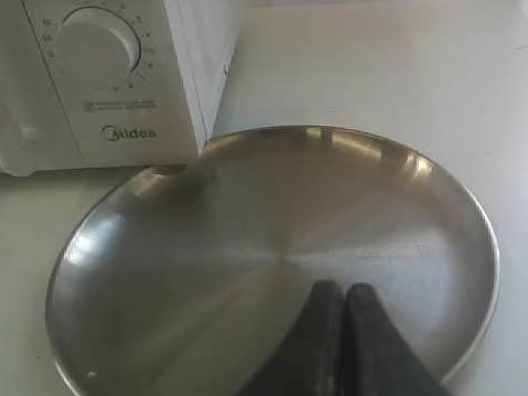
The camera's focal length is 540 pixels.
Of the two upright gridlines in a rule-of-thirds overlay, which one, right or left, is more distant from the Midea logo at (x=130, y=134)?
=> right
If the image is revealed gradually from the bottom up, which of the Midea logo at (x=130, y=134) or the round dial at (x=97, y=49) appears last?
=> the round dial
